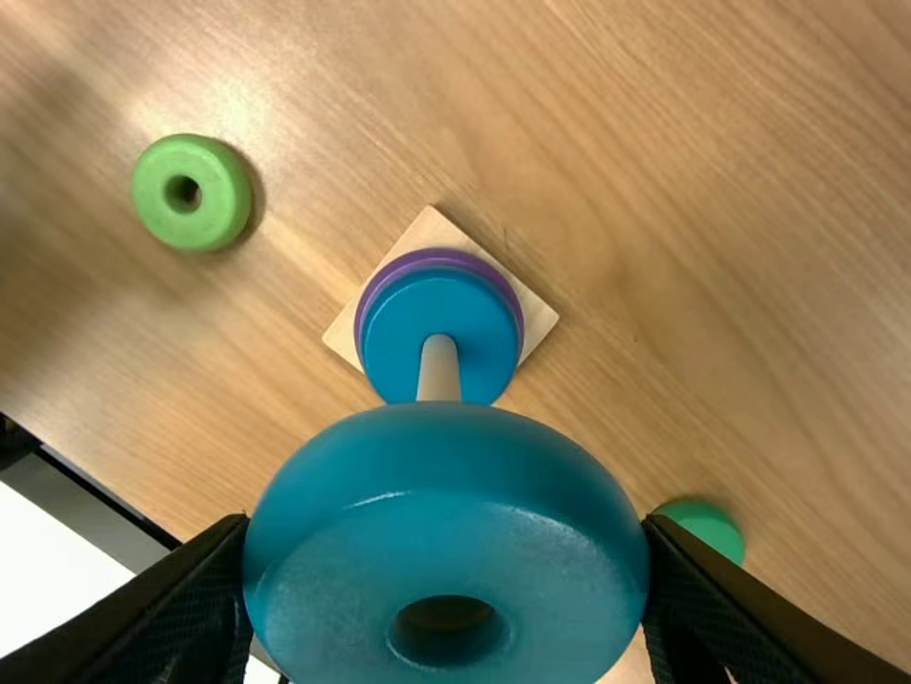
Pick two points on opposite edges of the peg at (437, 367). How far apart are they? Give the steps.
Actual size ≈ 1.3 cm
Edges: (420, 367), (459, 367)
Apparent size = 459 - 420 = 39 px
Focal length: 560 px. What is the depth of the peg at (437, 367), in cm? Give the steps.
Depth = focal length · actual size / apparent size = 560 · 1.3 / 39 = 18.7 cm
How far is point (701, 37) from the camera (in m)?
0.249
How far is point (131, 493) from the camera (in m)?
0.312
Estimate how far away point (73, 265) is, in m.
0.277
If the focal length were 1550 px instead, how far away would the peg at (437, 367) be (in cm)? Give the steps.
Depth = focal length · actual size / apparent size = 1550 · 1.3 / 39 = 51.7 cm
